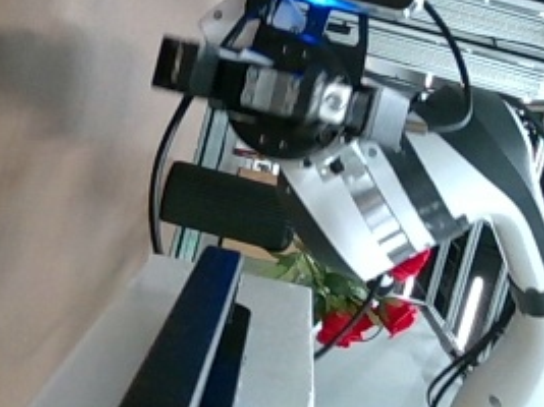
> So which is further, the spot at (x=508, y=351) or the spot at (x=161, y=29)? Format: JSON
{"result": "spot at (x=161, y=29)"}
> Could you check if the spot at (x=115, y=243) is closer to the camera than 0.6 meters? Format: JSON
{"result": false}
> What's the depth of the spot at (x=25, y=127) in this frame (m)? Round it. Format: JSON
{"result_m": 0.48}
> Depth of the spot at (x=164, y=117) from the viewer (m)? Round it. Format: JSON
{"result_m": 1.00}
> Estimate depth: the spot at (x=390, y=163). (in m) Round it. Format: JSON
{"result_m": 0.50}
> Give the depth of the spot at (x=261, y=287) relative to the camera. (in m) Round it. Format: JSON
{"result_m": 0.32}
